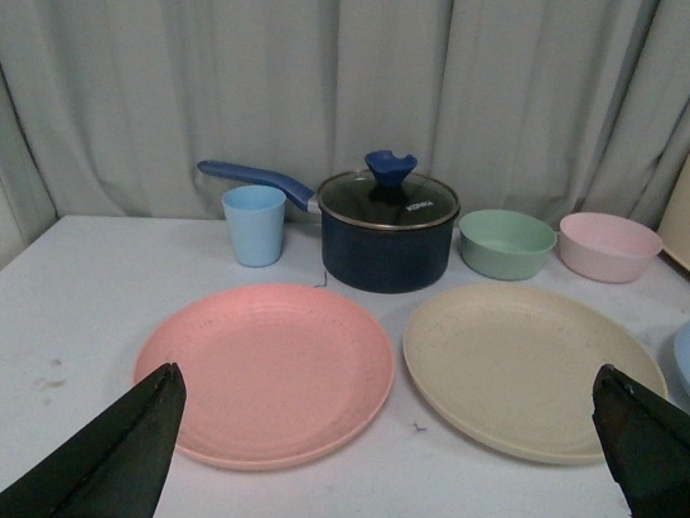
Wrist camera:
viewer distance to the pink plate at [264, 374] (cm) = 45.6
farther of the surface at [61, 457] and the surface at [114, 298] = surface at [114, 298]
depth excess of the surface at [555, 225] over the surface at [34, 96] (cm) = 11.0
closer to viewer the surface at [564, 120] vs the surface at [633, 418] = surface at [633, 418]
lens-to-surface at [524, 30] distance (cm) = 55.9
